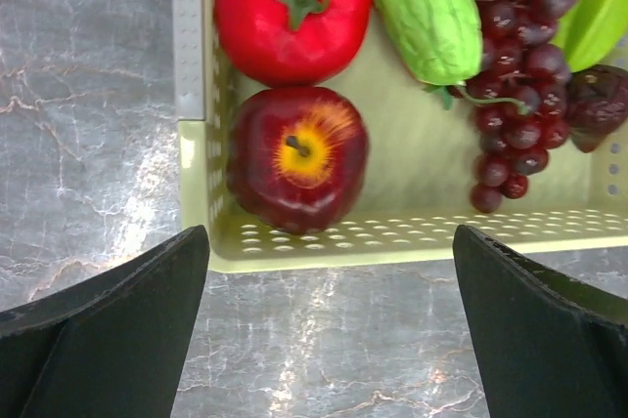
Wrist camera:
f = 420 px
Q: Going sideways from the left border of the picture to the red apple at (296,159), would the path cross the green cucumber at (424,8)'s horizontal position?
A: no
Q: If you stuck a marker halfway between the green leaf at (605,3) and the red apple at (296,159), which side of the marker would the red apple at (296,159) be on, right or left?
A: left
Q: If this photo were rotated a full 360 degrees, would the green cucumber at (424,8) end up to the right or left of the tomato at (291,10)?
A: right
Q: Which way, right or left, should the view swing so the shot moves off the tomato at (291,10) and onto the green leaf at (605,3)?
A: right
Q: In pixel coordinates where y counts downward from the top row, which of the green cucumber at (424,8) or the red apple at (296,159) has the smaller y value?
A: the green cucumber
